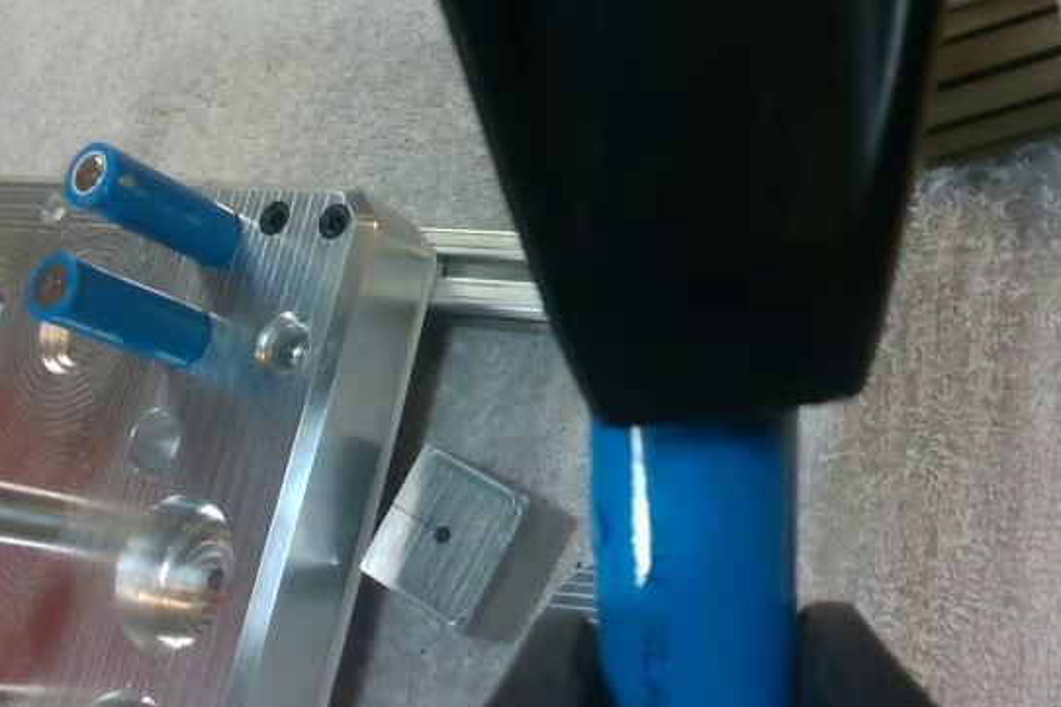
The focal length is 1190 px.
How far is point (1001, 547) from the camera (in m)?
0.291
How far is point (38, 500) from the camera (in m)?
0.338
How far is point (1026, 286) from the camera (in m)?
0.307
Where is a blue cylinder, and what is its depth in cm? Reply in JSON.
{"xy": [108, 183], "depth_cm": 30.7}
